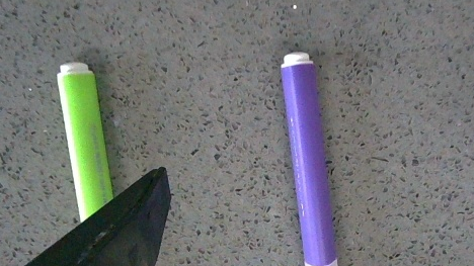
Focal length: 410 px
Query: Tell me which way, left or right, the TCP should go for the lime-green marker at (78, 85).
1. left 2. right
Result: 1
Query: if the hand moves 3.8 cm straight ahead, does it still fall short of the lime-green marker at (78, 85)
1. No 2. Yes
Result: 2
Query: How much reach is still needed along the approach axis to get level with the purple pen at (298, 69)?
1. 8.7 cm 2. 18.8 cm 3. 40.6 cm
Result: 1
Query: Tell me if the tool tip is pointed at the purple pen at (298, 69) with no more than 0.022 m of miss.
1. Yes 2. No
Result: 1
